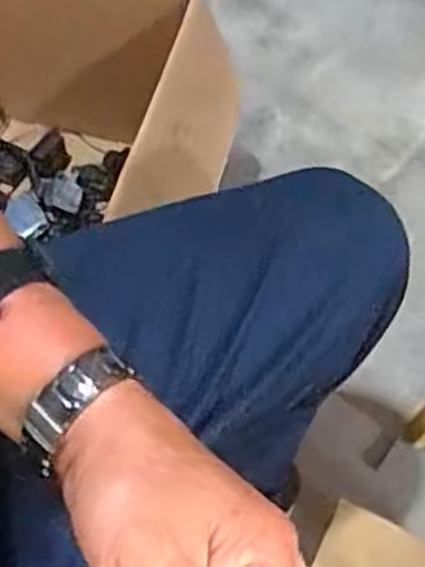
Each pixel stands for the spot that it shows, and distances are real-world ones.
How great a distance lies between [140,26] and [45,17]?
0.386ft

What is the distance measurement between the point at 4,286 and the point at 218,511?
12.7cm

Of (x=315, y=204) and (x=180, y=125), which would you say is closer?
(x=315, y=204)

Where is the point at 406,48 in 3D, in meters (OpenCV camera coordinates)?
(0.280, -0.339, 1.140)

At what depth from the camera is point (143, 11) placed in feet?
2.85

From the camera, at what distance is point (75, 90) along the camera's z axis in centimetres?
96.8

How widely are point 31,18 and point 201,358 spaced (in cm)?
57.2

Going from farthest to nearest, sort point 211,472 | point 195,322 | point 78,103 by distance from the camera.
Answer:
point 78,103
point 195,322
point 211,472

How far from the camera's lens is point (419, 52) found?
3.713 feet

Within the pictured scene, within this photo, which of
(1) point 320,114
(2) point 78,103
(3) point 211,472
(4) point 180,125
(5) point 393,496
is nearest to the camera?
(3) point 211,472

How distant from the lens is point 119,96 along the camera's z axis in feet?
3.14

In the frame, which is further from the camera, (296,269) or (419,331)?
(419,331)

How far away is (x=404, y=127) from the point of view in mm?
1090

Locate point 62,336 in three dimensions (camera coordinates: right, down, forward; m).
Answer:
(-0.063, 0.022, 0.343)

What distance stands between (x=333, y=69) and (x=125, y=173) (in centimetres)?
51.8

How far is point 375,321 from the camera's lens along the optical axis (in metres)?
0.55

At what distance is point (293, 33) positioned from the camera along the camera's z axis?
1.19m

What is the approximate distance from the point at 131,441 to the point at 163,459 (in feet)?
0.04

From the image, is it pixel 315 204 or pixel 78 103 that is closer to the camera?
pixel 315 204

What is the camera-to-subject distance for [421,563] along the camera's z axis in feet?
2.41

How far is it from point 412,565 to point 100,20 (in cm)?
64.5

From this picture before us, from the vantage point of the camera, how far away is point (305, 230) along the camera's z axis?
53.8cm

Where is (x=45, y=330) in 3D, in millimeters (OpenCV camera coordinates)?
(-70, 19, 343)
